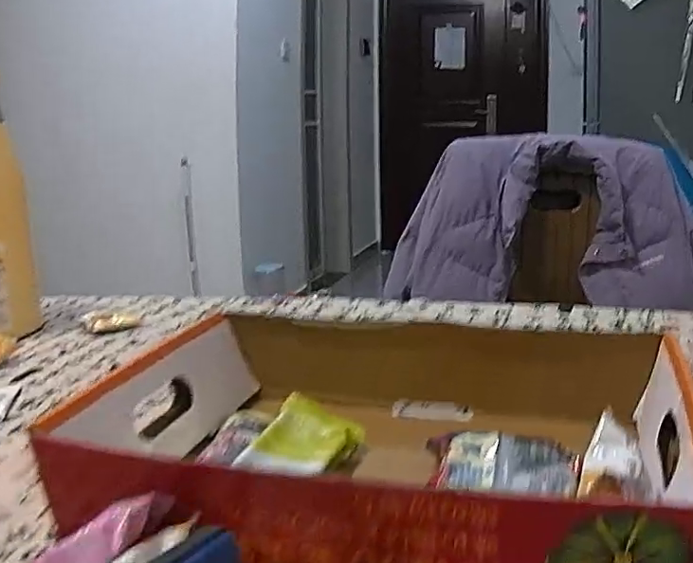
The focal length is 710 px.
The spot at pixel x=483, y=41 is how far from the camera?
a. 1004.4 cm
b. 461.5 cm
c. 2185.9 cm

b

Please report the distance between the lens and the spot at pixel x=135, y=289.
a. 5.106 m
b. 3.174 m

b

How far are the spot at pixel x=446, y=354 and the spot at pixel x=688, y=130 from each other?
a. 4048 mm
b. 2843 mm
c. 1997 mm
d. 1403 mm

b

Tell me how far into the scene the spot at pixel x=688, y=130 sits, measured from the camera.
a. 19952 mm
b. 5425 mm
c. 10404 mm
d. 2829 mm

d

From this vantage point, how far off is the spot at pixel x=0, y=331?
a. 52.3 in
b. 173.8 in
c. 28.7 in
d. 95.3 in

c

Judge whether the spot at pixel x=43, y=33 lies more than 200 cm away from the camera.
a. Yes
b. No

a

